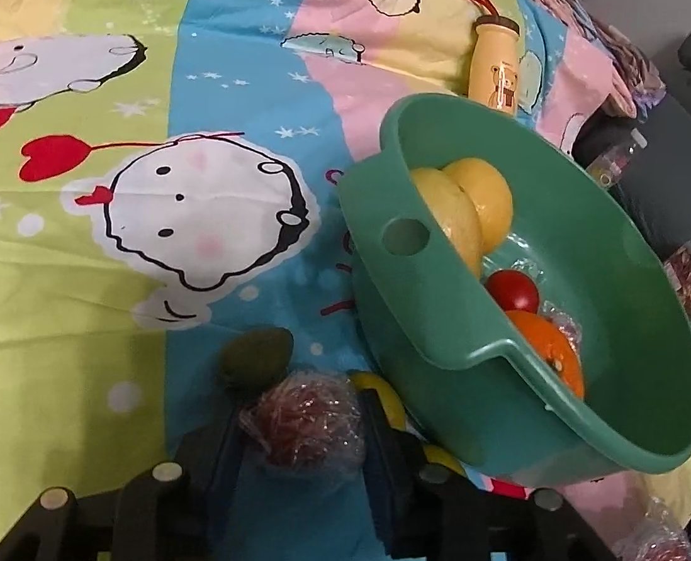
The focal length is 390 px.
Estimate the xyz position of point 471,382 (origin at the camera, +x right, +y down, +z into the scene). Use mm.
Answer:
(36, 28, 101)

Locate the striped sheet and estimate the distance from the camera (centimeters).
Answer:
(51, 268), 11.6 centimeters

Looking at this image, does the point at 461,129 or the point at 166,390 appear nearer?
the point at 166,390

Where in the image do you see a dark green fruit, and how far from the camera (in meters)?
[258, 361], 0.122 meters

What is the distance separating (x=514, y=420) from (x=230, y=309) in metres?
0.106

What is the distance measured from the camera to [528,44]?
1.602 feet

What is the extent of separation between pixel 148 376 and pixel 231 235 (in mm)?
73

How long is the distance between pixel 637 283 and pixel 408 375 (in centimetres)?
18.7

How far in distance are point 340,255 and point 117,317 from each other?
10.3 cm

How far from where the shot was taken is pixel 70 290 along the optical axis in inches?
4.54

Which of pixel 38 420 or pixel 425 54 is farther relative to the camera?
pixel 425 54

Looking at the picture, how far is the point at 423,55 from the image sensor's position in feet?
1.447

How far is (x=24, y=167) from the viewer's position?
136mm

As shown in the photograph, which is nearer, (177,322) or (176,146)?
(177,322)

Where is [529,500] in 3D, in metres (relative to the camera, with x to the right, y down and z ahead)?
(0.041, 0.047, 0.067)

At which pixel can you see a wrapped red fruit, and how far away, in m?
(301, 438), 0.098 m

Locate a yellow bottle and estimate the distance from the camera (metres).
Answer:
[493, 62], 0.413 metres

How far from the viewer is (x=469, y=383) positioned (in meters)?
0.103

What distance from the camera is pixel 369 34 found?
0.391m

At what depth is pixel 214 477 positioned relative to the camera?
0.072m

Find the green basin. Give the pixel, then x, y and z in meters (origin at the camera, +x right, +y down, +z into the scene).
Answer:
(430, 358), at (0.019, 0.017, 0.085)

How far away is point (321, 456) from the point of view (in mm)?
98

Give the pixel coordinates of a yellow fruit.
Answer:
[384, 395]
